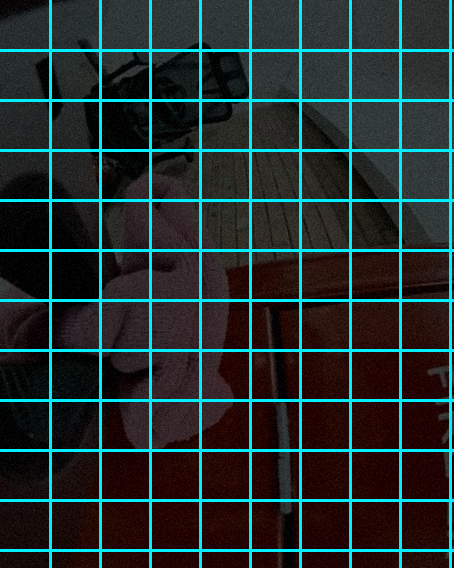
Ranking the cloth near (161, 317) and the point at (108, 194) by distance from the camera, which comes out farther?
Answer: The point at (108, 194).
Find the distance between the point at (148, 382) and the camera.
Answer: Around 70 millimetres.
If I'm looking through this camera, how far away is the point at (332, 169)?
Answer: Around 898 millimetres.
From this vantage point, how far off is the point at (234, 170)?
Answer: Around 1103 millimetres.
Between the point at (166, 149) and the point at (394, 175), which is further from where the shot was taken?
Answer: The point at (166, 149).
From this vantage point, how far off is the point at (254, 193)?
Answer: Around 934 millimetres.
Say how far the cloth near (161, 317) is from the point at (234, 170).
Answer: Around 1182 millimetres.
